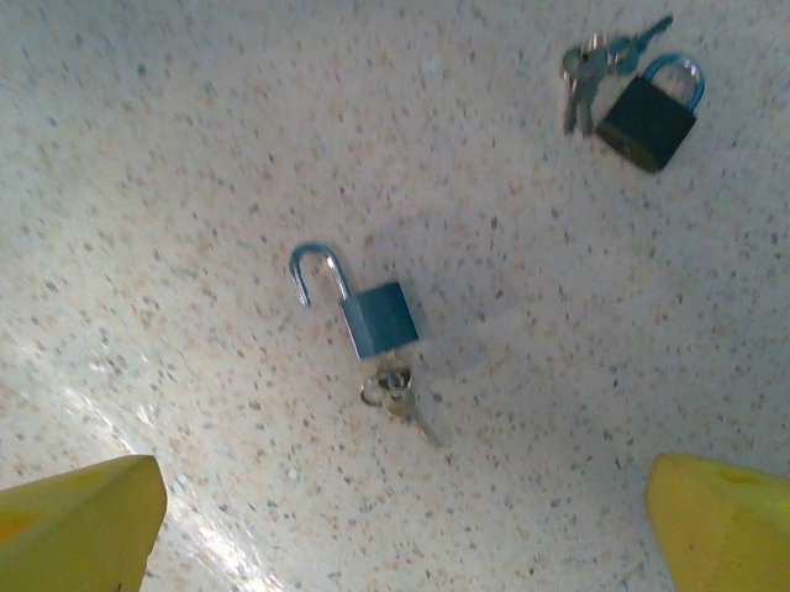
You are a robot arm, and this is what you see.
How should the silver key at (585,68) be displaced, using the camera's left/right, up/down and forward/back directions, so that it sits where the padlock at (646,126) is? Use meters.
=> 0.020 m to the right / 0.029 m down / 0.011 m back
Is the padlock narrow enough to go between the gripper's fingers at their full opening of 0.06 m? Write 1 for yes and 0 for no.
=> 1
